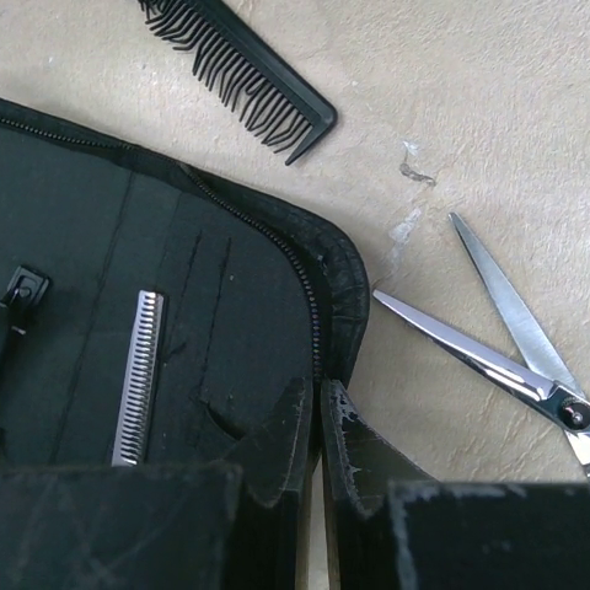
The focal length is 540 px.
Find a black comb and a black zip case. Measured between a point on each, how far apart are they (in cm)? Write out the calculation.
Black comb: at (288, 116), depth ≈ 18.1 cm
Black zip case: at (27, 220), depth ≈ 19.6 cm
Difference in the image plane ≈ 10.3 cm
Depth difference = 19.6 − 18.1 = 1.5 cm
Straight-line distance = √(difference in the image plane² + depth difference²) = √(10.3² + 1.5²) = 10.4 cm
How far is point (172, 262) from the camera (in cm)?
18.1
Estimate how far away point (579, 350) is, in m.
0.165
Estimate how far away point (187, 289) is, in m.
0.179
